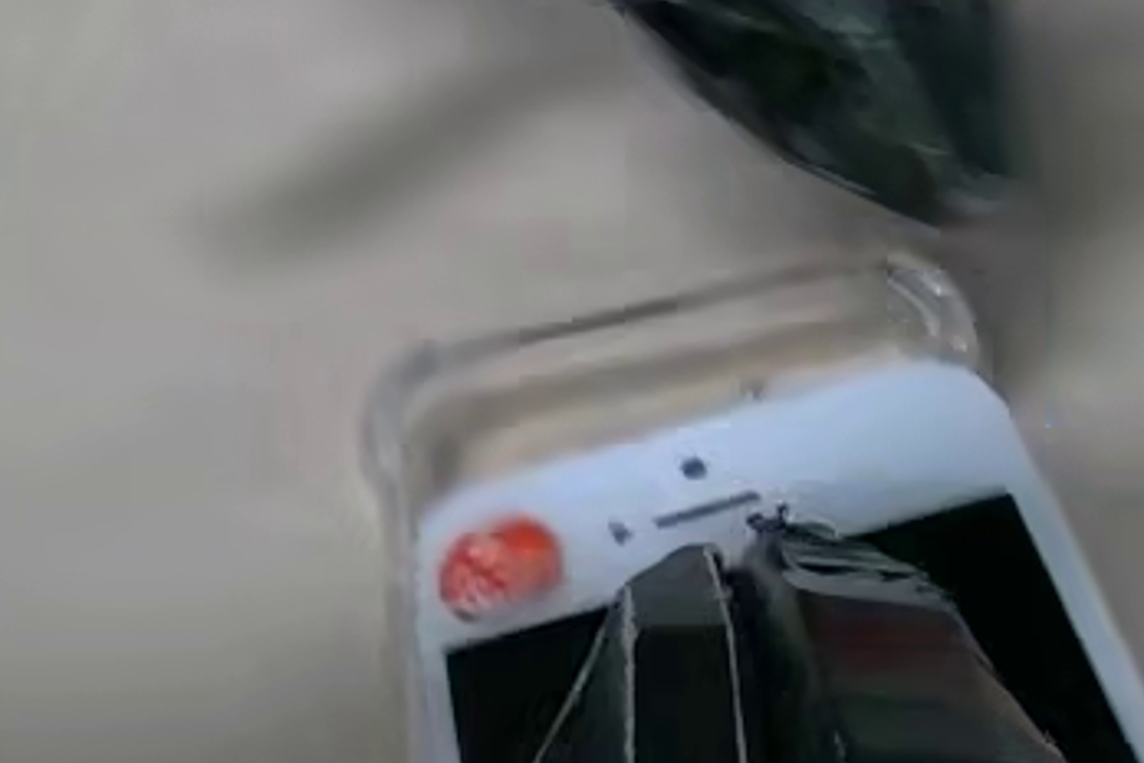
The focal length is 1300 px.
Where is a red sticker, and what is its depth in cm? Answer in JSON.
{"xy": [504, 564], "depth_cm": 11.2}
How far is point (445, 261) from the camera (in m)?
0.13
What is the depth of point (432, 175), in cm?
13.5
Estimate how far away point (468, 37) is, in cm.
14.1
